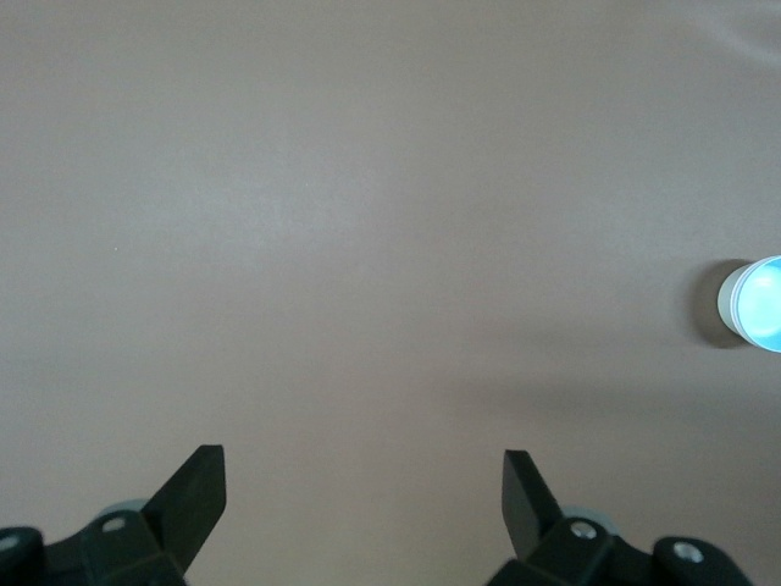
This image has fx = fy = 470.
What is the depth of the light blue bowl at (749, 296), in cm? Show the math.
Real size ≈ 9.5 cm
Edge pixels: (749, 265), (749, 342)
Apparent size = 342 − 265 = 77 px
Distance = focal length × real size / apparent size = 470 × 9.5 / 77 = 58.0 cm
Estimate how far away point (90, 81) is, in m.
0.644
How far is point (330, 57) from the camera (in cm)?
62.8
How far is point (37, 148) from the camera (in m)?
0.653
